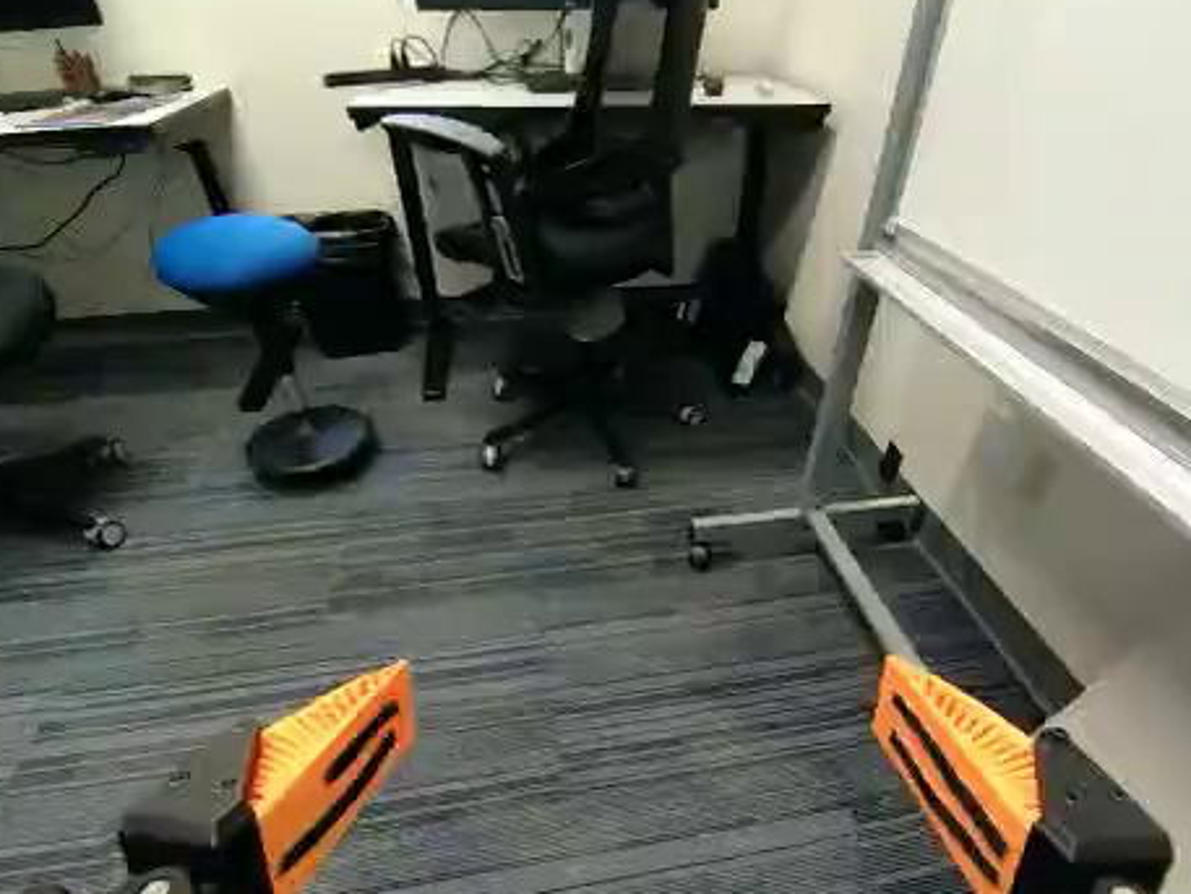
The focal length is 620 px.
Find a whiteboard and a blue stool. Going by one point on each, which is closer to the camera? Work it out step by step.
Whiteboard: pixel (1176, 144), depth ≈ 54.3 cm
Blue stool: pixel (238, 261), depth ≈ 122.4 cm
Comparison: 54.3 < 122.4
Closer: whiteboard
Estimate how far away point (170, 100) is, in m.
1.58
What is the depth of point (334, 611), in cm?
130.6
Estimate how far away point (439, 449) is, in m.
1.76
